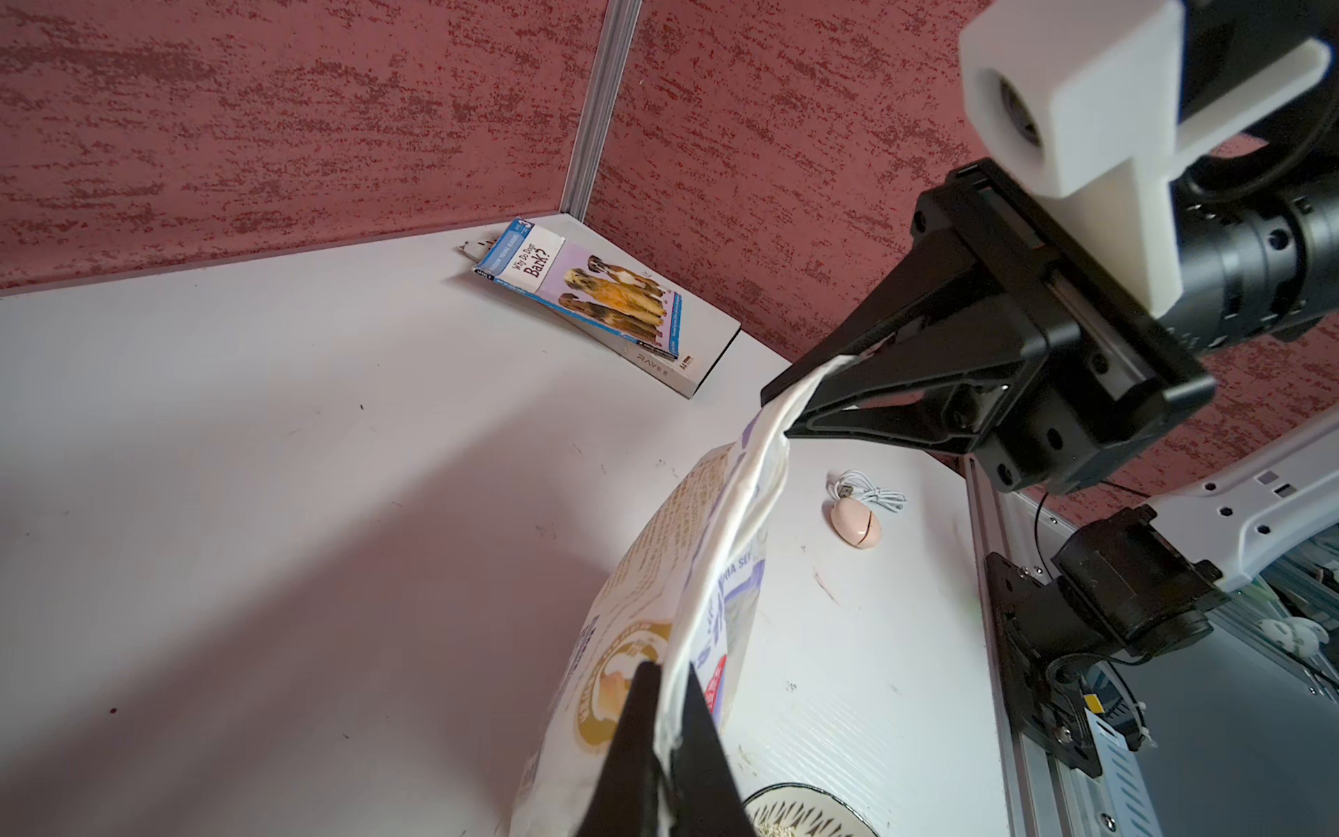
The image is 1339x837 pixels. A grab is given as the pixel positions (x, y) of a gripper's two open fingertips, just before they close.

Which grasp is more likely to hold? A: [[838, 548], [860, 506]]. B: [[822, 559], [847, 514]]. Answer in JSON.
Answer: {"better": "A", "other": "finger_hits_object"}

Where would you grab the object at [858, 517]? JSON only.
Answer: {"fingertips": [[825, 501], [882, 557]]}

